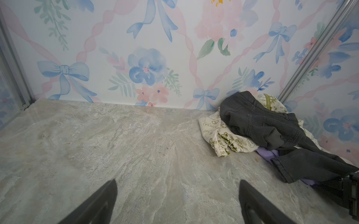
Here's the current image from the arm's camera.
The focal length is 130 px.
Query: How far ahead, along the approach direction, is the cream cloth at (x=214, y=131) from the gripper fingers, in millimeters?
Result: The gripper's remaining advance to be level with the cream cloth at (x=214, y=131) is 290 millimeters.
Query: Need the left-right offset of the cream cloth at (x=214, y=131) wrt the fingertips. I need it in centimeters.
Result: Measured left/right from the fingertips, the cream cloth at (x=214, y=131) sits 12.9 centimeters to the right.
